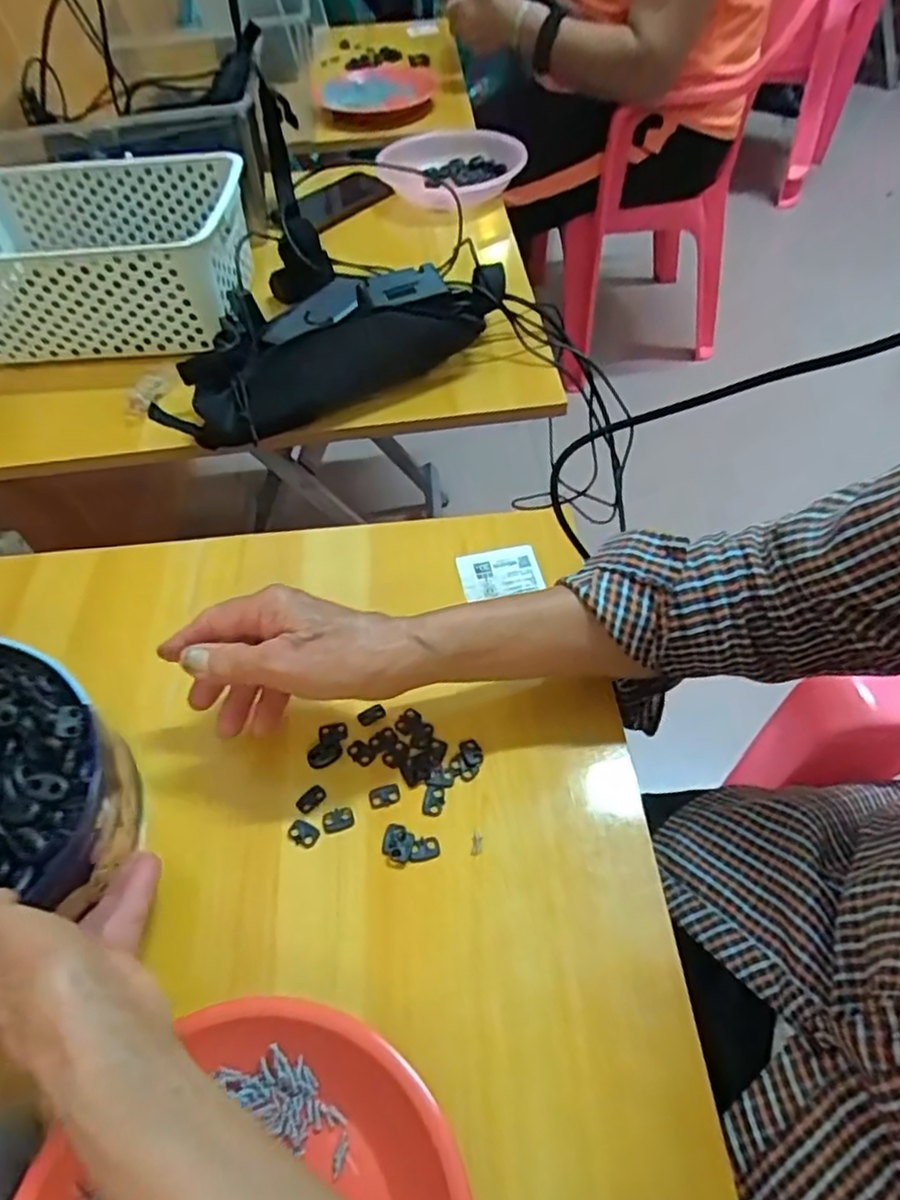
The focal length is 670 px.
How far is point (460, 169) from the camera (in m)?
0.880
